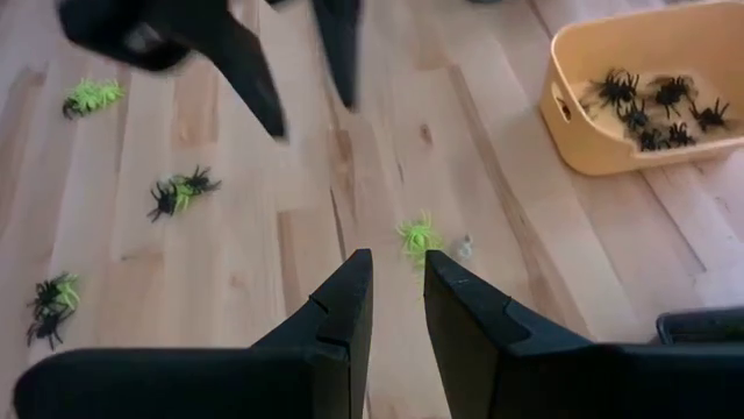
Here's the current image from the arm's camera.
- Determine how far the end effector tips are from the green spider at x=422, y=239. (Unit: m)
- 0.160 metres away.
- Give the distance from the end effector fingertips to the tiny black spider at x=680, y=139. (Unit: m)
- About 0.285 metres straight-line.
- From fingertips to the small black spider at x=709, y=118, what's the distance, in m?
- About 0.315 metres.
